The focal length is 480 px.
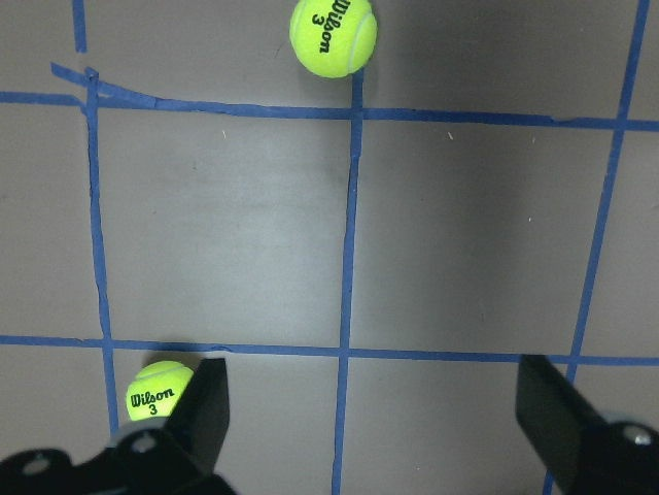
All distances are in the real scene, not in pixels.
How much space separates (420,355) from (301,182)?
0.215 metres

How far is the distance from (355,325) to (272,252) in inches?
4.41

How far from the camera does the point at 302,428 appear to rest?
0.518 metres

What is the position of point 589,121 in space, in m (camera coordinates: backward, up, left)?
(-0.433, 0.112, -0.227)

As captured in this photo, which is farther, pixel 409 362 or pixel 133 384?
pixel 409 362

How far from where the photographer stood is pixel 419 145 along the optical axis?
1.434ft

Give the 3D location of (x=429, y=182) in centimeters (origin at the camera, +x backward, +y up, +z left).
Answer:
(-44.7, 5.9, -8.5)

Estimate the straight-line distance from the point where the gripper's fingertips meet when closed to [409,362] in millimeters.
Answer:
354

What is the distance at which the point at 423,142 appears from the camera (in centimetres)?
43.6

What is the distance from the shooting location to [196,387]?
0.123 metres

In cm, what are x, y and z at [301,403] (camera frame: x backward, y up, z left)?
(-50.9, -16.7, 3.9)

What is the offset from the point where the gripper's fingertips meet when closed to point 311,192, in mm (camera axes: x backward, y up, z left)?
(-288, 88, 36)

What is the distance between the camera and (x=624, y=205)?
0.455 metres

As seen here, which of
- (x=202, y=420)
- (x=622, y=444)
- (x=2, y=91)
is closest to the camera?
(x=622, y=444)

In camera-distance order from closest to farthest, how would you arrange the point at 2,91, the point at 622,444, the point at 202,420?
the point at 622,444 < the point at 202,420 < the point at 2,91

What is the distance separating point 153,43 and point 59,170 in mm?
145

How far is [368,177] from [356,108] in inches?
2.45

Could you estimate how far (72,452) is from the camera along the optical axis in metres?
0.524

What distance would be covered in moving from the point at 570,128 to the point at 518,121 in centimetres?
4.9

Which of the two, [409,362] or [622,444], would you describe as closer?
[622,444]

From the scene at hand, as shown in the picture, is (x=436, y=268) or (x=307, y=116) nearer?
(x=307, y=116)

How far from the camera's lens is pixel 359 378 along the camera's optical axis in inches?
19.77

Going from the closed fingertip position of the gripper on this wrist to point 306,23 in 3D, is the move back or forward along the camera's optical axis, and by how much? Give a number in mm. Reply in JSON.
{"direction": "forward", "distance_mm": 196}

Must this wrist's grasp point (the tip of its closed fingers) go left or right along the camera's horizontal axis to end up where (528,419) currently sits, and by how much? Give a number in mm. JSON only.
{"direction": "right", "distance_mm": 42}

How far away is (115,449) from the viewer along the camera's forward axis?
97 millimetres

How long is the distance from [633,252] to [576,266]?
0.057 meters

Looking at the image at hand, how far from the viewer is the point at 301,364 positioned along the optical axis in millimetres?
497
